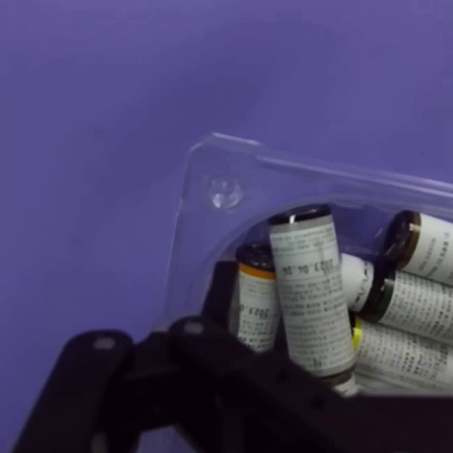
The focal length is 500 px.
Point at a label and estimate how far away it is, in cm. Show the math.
Pixel: (305, 251)
Opposite edges: (281, 303), (343, 293)
Size in the image = √((343 − 281)² + (303 − 293)²) = 63 px
True size ≈ 2.2 cm
Depth = focal length × true size ÷ size in the image = 500 × 2.2 ÷ 63 = 17.5 cm
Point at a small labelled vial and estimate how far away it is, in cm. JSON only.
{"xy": [436, 249], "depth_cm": 18.4}
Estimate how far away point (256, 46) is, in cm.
19.1
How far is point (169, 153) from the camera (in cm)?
20.2
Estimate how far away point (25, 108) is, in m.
0.196
